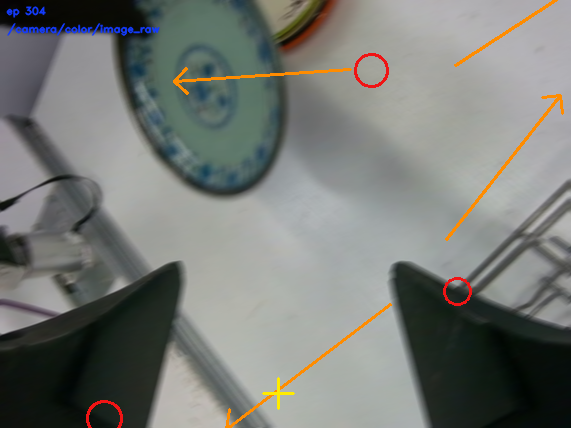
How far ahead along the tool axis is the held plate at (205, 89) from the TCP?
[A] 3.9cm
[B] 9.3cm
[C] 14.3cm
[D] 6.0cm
[C] 14.3cm
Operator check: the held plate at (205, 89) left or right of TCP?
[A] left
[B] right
[A] left
